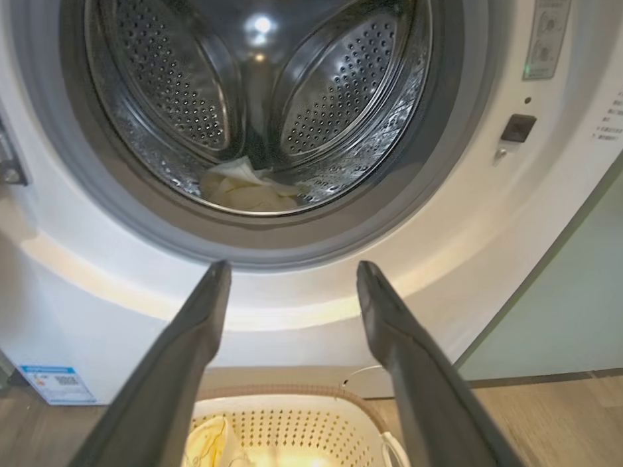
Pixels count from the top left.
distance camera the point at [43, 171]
23.9 cm

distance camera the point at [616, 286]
41.3 cm

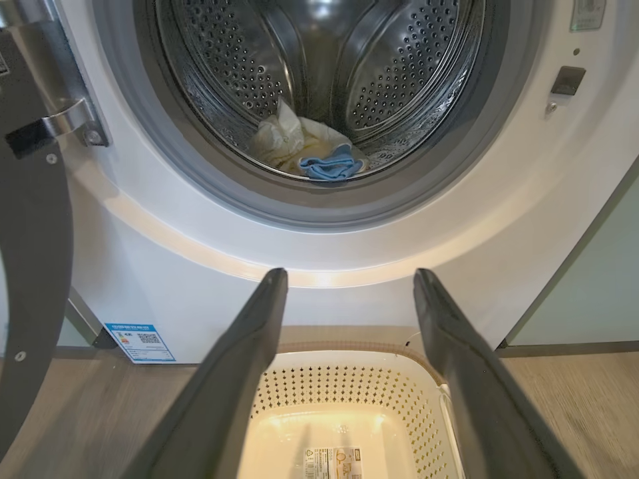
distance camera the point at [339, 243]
38.0 cm

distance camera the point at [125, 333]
48.5 cm

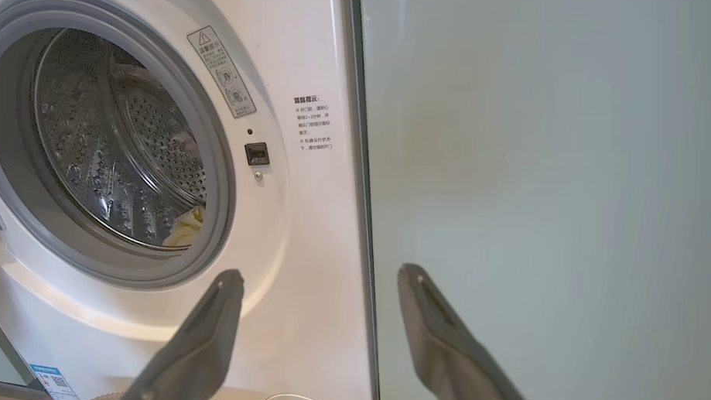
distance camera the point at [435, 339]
7.8 cm

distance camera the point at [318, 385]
48.6 cm

